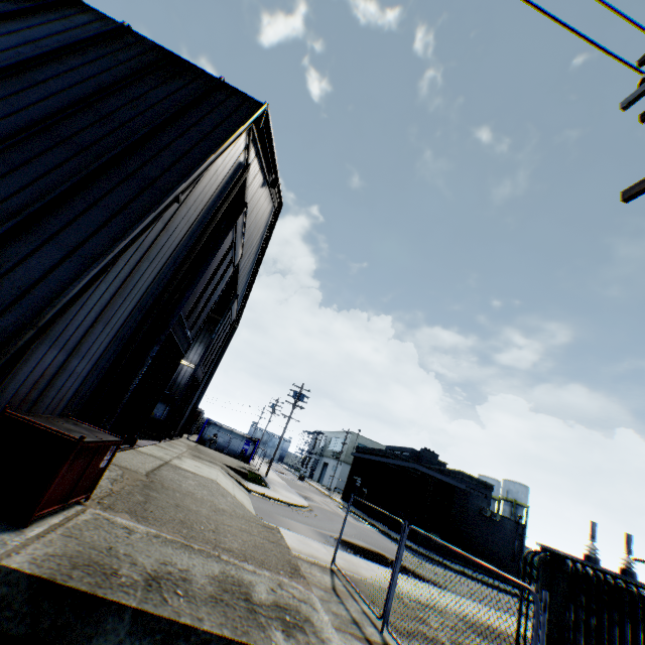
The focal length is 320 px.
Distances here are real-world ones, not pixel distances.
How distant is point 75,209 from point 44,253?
1.10 meters

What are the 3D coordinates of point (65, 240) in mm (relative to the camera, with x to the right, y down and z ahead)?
(-4410, -1407, 5523)

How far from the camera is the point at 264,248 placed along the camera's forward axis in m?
25.1

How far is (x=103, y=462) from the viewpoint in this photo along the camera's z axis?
6035mm

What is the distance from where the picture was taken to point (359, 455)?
134ft

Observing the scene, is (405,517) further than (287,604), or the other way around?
(405,517)

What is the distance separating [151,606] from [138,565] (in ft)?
3.17

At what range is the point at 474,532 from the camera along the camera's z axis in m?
29.5

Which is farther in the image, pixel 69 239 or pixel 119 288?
pixel 119 288

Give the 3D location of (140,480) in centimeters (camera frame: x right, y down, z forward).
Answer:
(-513, 444, 909)

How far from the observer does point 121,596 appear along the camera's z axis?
3.73m

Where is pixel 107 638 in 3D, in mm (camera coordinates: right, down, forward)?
(-2343, 3440, 3512)

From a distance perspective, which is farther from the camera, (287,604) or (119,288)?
(119,288)

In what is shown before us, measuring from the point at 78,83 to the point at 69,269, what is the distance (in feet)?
17.7

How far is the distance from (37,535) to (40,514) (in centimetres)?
36

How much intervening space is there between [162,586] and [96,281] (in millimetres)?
5030

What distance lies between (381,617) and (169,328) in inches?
395

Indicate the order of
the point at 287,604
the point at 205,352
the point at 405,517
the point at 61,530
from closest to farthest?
the point at 61,530 < the point at 287,604 < the point at 205,352 < the point at 405,517

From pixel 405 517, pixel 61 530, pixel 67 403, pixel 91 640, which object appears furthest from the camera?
pixel 405 517

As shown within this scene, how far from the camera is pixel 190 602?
4176 millimetres

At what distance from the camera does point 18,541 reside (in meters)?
3.96

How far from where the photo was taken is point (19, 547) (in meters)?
3.85

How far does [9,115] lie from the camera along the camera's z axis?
6.38 meters
